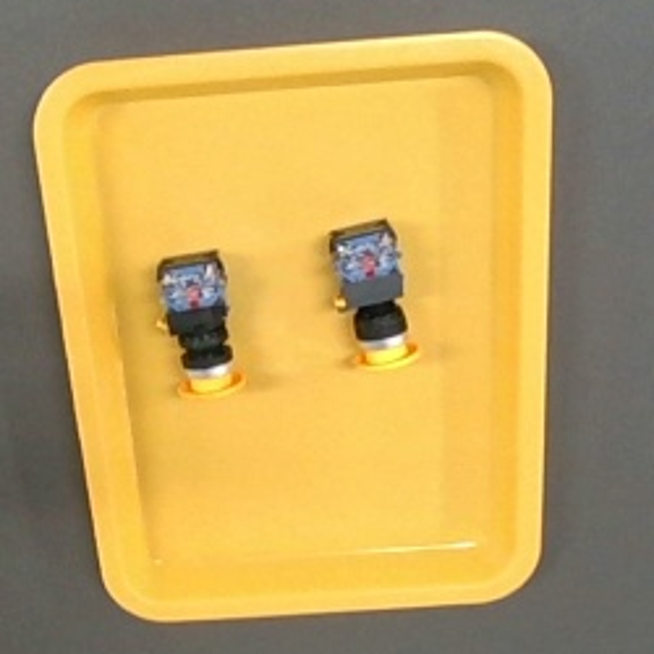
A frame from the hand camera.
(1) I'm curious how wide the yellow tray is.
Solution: 26.3 cm.
